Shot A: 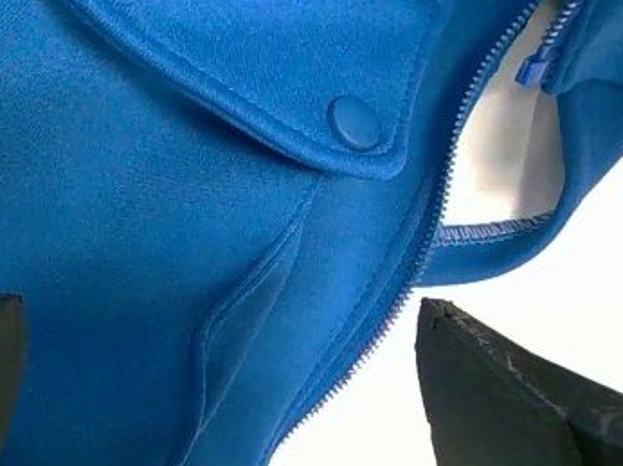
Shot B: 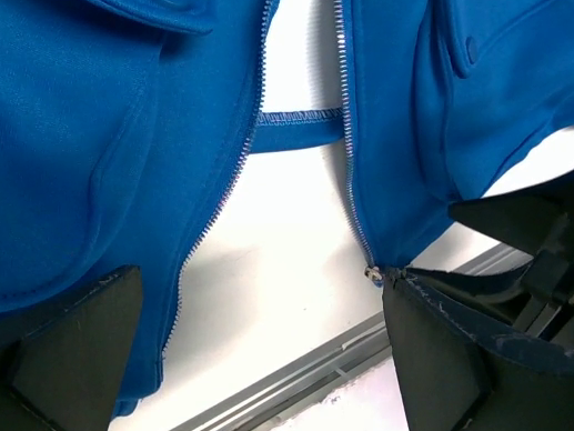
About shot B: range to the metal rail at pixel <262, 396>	29 centimetres
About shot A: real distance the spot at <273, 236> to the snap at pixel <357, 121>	4 centimetres
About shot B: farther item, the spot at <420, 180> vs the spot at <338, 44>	the spot at <420, 180>
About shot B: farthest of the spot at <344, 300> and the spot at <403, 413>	the spot at <403, 413>
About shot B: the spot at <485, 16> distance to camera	27 centimetres
